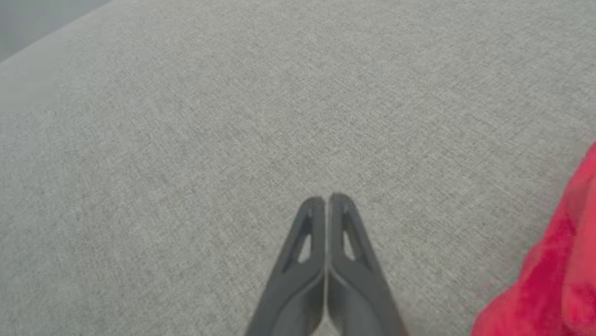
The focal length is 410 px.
Q: What depth does the camera see point (4, 96) at? Roughly is fine.
A: 343 mm
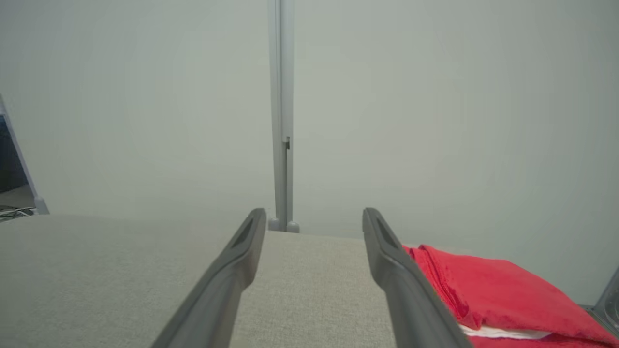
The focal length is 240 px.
Q: What depth does the camera see point (519, 96) at? Roughly is fine.
A: 554 mm
